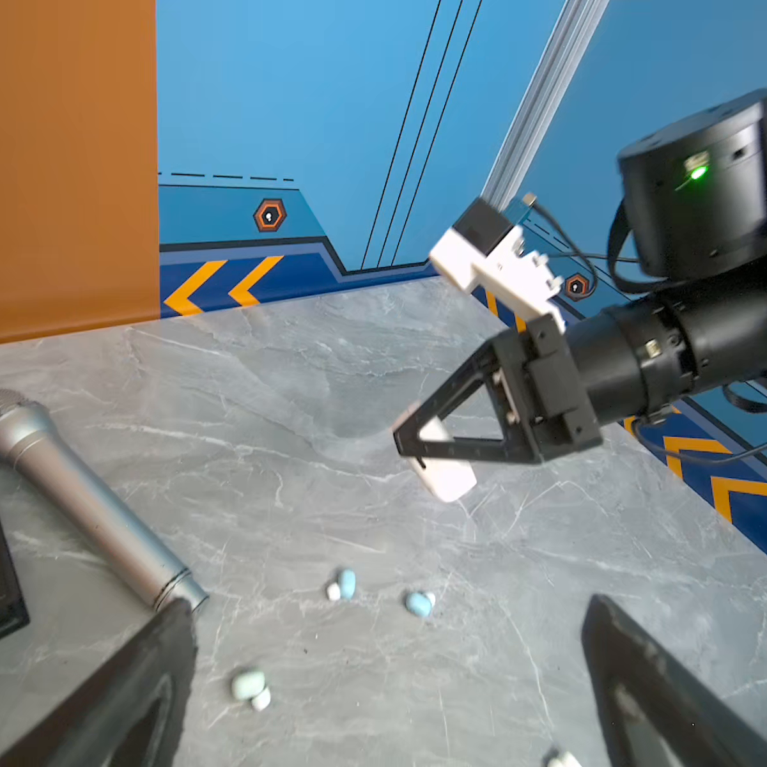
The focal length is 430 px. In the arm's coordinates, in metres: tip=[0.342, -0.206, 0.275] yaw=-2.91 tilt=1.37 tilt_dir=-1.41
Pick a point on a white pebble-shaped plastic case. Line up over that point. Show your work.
White pebble-shaped plastic case: at (446, 475)
Going straight down, the gripper lands: below the image
Offset right in the image ≈ 0.065 m
Offset up in the image ≈ 0.118 m
Image right, in the arm's axes = (cos(yaw), sin(yaw)) = (cos(-2.91), sin(-2.91)) = (-0.973, -0.230)
Image up, in the arm's axes = (-sin(yaw), cos(yaw)) = (0.230, -0.973)
Move = offset right × image right + offset up × image up = 0.065 × (-0.973, -0.230) + 0.118 × (0.230, -0.973) = (-0.036, -0.130) m
Target = tip + move = (0.342, -0.206) + (-0.036, -0.130) = (0.306, -0.336) m
Distance to move = √((-0.036)² + (-0.130)²) = 0.135 m
Lined up before the move (within 0.02 m)? 0.135 ≥ 0.02, so no
